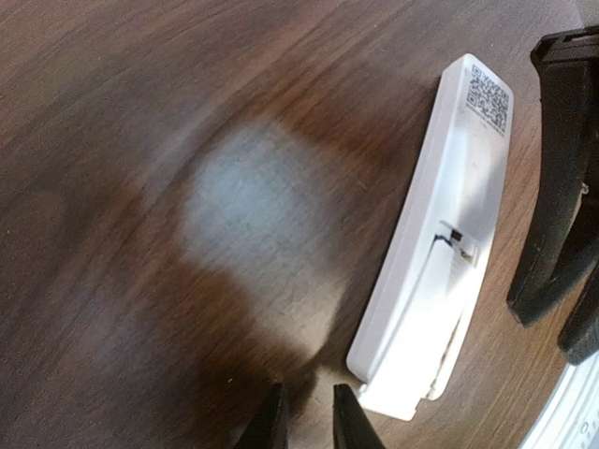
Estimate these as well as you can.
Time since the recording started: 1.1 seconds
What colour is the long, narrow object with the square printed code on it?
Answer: It is white.
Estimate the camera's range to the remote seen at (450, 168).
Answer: approximately 107 millimeters
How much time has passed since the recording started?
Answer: 1.1 seconds have passed since the recording started.
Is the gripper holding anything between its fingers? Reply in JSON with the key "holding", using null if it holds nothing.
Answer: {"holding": null}
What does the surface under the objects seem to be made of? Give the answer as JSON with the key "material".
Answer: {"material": "wood"}
